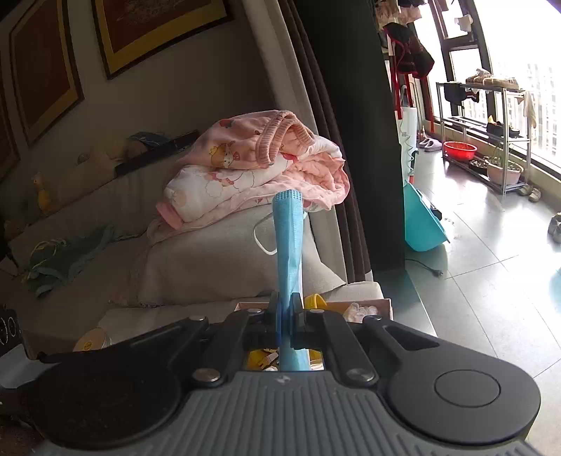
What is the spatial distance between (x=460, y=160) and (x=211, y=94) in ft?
6.983

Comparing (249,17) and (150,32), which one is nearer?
(249,17)

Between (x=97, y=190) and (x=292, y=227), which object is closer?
(x=292, y=227)

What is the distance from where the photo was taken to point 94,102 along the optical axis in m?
1.002

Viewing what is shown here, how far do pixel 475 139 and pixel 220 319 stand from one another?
268.9 centimetres

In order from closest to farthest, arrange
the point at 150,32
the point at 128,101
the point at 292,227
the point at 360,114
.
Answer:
the point at 292,227
the point at 360,114
the point at 150,32
the point at 128,101

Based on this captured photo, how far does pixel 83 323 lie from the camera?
24.09 inches

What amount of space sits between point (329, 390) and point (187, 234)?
39.2 cm

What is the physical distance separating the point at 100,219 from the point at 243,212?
107.9 cm

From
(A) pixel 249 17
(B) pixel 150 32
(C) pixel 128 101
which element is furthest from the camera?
(C) pixel 128 101

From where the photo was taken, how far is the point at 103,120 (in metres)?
1.053

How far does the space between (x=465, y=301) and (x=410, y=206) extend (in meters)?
0.471

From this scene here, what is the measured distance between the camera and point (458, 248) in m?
1.120

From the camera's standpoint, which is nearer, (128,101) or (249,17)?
(249,17)

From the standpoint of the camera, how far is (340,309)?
0.288 metres

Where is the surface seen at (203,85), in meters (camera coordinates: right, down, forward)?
(-0.353, -0.674, 0.994)

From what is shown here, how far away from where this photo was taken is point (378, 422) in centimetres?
4.1

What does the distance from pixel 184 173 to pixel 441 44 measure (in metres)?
3.081

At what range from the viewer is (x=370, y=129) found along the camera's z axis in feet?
2.596

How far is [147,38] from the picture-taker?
850 millimetres

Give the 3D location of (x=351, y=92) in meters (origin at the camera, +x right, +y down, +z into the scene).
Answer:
(0.213, -0.445, 0.705)

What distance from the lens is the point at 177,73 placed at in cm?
96.3

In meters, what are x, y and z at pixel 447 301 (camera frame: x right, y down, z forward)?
(0.667, 0.268, 0.885)
